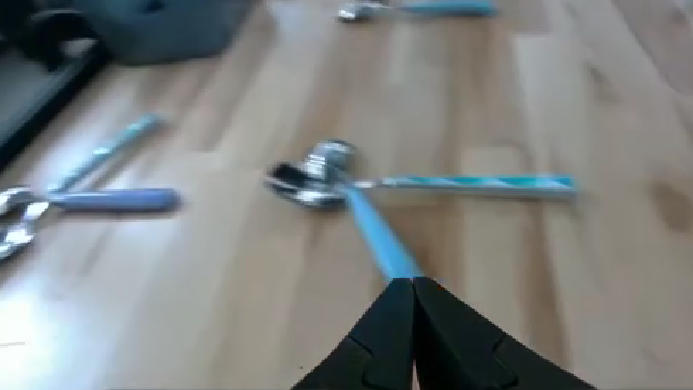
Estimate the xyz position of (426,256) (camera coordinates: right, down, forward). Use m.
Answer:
(0.042, 0.032, 0.237)

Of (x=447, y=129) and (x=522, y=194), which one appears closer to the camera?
(x=522, y=194)

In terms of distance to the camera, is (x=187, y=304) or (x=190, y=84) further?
(x=190, y=84)

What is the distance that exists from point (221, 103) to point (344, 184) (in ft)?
0.578

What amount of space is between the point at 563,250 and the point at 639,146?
0.095 meters

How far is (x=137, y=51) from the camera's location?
0.477 metres

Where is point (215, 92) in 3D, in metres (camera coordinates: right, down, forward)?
(-0.115, -0.090, 0.416)

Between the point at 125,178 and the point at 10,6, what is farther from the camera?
the point at 10,6

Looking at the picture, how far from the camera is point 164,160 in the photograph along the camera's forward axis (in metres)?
0.354

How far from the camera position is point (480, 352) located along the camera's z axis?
0.066m

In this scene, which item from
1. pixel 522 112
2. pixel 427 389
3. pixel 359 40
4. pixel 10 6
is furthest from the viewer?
pixel 10 6

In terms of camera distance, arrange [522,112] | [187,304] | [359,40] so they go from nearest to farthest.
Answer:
[187,304], [522,112], [359,40]

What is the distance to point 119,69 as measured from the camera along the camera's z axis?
49.2 centimetres

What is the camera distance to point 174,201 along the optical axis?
12.30 inches

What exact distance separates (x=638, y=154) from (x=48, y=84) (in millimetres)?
507

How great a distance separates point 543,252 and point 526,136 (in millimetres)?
95

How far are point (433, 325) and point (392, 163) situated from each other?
0.730ft

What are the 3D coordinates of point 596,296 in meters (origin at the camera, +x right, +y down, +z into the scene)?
(0.114, 0.046, 0.200)

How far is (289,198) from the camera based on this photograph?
0.939ft

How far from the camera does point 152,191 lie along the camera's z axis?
315mm

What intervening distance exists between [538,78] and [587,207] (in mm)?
131

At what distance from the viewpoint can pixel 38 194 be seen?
1.163 feet

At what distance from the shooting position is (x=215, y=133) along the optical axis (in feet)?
1.206
